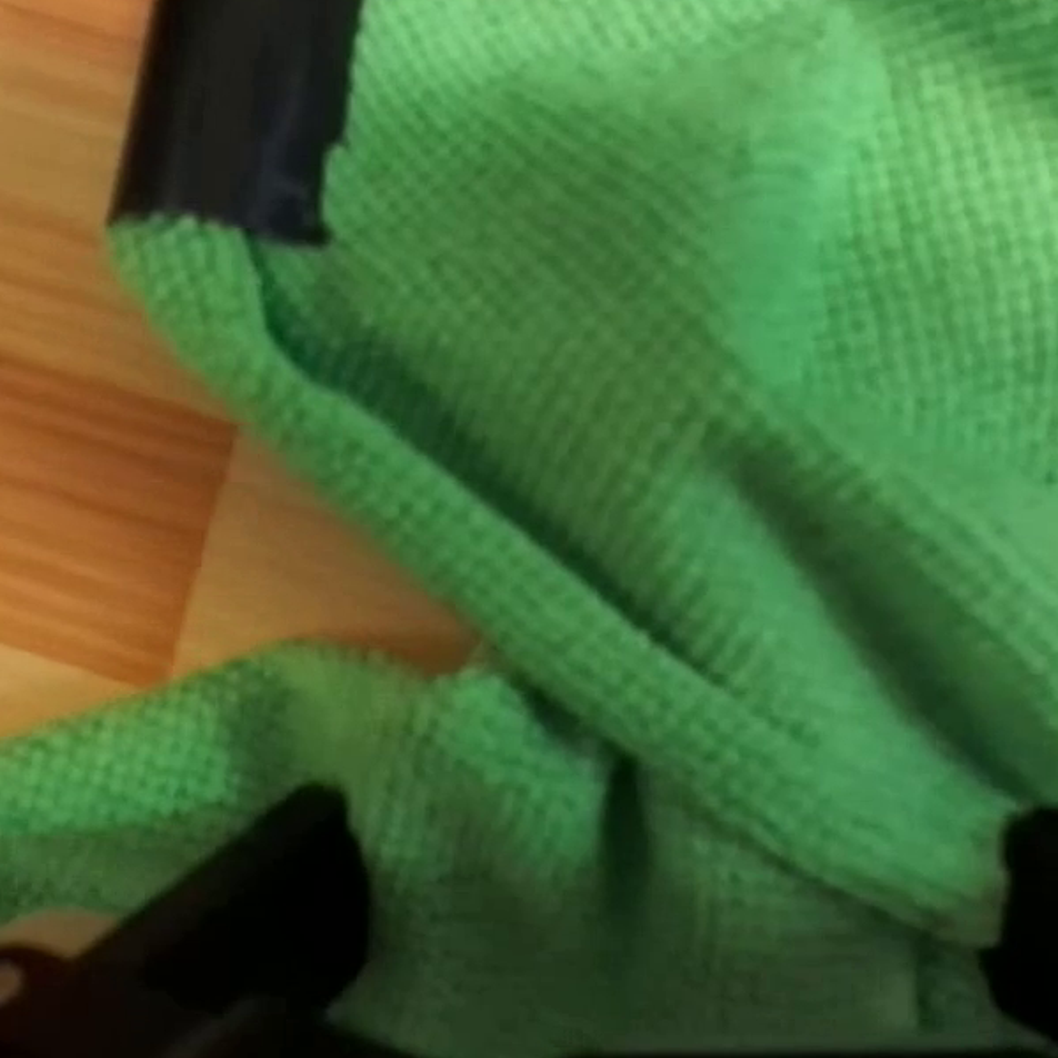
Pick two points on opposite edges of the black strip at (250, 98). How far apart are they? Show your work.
True span: about 2.1 cm
Endpoints: (140, 83), (345, 112)
Span in pixels = sqrt((345 - 140)^2 + (112 - 83)^2) = 207 px
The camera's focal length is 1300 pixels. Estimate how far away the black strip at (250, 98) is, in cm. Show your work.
Distance = focal length * true span / span in pixels = 1300 * 2.1 / 207 = 13.2 cm
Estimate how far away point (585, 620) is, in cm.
13.1
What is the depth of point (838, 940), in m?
0.11
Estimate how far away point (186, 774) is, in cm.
14.9
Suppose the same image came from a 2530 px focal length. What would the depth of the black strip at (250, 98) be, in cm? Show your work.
Distance = focal length * true span / span in pixels = 2530 * 2.1 / 207 = 25.7 cm
